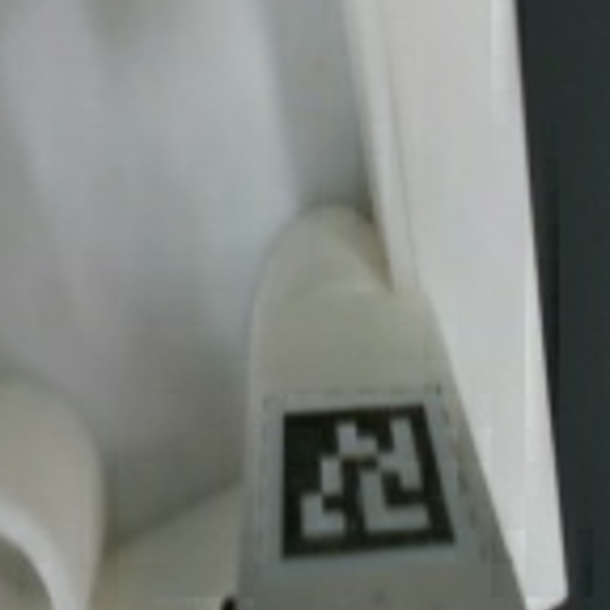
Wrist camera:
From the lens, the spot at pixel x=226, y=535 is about 0.142 meters away.
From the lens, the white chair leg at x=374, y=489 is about 0.078 meters away.
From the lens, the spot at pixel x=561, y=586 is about 0.135 meters away.
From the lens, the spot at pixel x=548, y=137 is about 0.142 meters away.
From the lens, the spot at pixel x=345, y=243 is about 0.128 meters away.
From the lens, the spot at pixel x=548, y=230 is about 0.146 meters away.
